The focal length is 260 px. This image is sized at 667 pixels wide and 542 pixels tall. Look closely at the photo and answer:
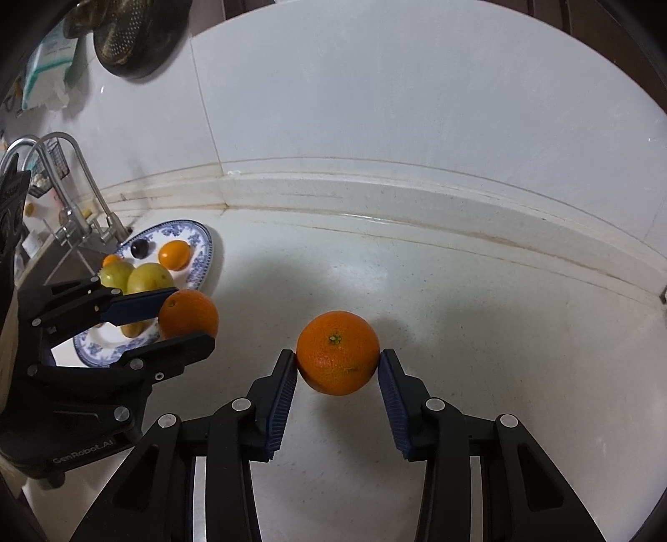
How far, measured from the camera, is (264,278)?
0.749 feet

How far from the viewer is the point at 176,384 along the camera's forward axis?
0.529 ft

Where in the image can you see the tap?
(90, 179)

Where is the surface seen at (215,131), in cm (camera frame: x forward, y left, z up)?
(25.2, 15.1, 19.4)

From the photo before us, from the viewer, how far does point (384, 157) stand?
0.232m

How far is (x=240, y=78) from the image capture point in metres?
0.193

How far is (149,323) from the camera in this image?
19.4 centimetres

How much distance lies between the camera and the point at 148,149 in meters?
0.289

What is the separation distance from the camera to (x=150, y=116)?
24.0cm

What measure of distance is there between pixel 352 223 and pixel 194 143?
24.6 centimetres

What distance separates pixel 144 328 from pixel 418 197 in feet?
0.971

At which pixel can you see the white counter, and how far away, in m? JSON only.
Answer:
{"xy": [459, 317], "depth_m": 0.186}

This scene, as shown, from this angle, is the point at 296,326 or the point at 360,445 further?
the point at 296,326

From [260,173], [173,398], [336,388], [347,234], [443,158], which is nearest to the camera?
[336,388]

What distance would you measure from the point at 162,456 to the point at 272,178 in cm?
28.6

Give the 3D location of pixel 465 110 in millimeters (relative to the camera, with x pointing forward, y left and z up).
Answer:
(167, -114, 157)

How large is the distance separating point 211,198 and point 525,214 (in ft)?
1.292

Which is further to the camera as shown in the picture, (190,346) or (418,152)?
(418,152)

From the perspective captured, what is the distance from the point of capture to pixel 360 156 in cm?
23.9
